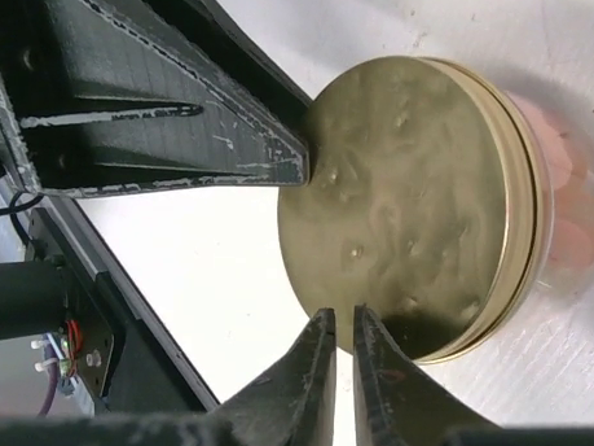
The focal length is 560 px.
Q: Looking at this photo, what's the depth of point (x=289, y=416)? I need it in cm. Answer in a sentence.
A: Measured from the camera, point (x=289, y=416) is 7.8 centimetres away.
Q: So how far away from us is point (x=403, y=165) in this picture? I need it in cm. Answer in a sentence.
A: From the lens, point (x=403, y=165) is about 14.3 centimetres away.
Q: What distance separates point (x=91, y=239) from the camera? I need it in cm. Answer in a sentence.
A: Along the camera's viewing axis, point (x=91, y=239) is 47.0 centimetres out.
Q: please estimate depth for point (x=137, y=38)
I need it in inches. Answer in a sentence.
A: Point (x=137, y=38) lies at roughly 5.9 inches from the camera.
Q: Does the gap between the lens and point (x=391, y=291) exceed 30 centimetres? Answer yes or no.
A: No.
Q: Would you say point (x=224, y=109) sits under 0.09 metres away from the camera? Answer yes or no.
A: No.
